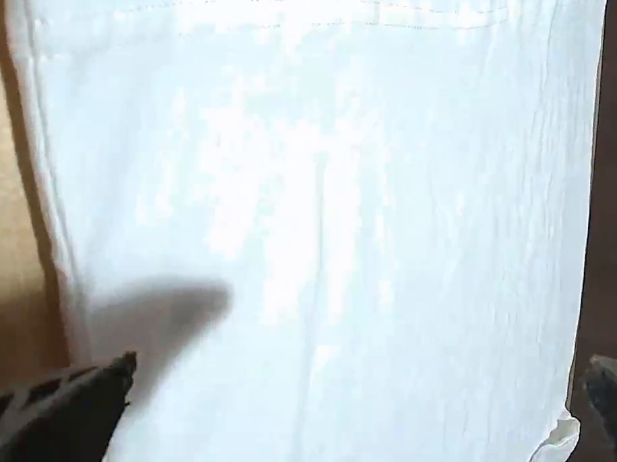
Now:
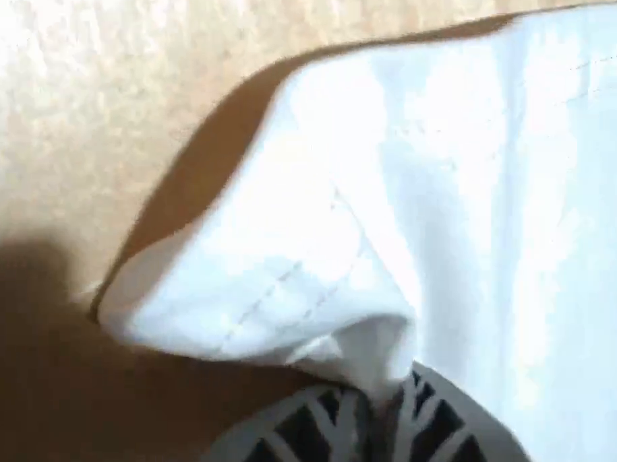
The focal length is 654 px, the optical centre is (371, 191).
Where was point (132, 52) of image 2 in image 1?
out of view
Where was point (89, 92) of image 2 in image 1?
out of view
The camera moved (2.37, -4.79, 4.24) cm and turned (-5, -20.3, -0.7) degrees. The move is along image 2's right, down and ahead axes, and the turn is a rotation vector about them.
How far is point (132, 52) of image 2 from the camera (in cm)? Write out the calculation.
Same point in image 1: out of view, so can't triangulate
Depth by eye: about 8.2 cm
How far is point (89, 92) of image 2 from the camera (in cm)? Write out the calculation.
Same point in image 1: out of view, so can't triangulate
Depth by eye: about 7.9 cm
